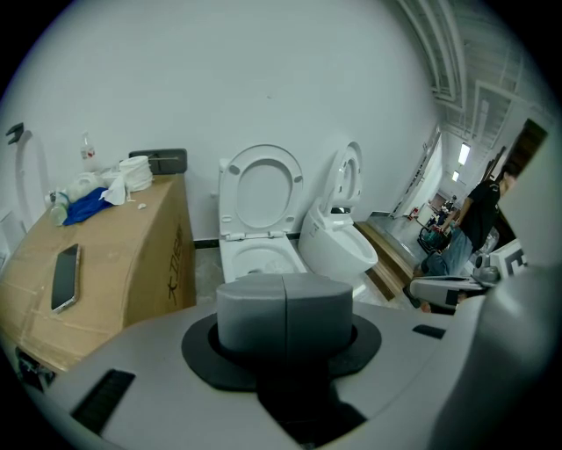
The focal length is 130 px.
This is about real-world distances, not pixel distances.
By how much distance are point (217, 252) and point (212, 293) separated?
0.325m

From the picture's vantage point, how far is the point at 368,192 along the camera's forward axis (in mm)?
1421

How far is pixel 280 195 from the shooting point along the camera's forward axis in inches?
22.86

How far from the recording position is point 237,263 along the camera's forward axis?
60.5cm

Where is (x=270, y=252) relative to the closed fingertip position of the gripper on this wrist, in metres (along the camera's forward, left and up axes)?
(0.594, 0.063, -0.089)

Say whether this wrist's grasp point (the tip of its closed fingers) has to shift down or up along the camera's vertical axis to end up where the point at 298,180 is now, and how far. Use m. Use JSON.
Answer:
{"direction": "up", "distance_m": 0.254}

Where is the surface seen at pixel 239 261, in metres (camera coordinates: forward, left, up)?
(0.623, 0.205, -0.173)

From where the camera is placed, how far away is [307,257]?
3.663 feet

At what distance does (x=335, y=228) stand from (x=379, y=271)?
2.705 ft

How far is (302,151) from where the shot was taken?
0.789 metres

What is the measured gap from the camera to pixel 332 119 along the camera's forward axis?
709 mm

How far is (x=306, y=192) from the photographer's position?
1.029m

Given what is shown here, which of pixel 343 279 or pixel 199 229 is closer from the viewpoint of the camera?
pixel 199 229

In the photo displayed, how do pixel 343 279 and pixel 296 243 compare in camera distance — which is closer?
pixel 343 279

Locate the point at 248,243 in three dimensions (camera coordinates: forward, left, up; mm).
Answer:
(626, 160, -81)

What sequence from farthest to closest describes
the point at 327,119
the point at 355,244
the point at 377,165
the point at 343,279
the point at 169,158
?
the point at 377,165 → the point at 355,244 → the point at 343,279 → the point at 327,119 → the point at 169,158

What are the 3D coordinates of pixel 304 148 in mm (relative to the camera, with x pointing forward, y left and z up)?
(778, -150, 508)

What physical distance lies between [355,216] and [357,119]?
3.886 feet

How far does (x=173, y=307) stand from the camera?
297 mm

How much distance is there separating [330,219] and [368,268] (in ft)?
1.451

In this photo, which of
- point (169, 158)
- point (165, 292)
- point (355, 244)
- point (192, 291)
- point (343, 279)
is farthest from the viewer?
point (355, 244)

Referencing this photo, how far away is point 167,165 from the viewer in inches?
16.23

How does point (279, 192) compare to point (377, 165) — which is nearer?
point (279, 192)

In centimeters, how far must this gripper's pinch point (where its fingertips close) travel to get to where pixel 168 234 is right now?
44.8

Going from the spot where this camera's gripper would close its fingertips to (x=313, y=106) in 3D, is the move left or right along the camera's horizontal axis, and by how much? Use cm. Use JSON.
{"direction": "right", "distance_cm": 18.7}

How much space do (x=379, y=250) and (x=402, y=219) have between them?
7.053 ft

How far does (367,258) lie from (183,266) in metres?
1.044
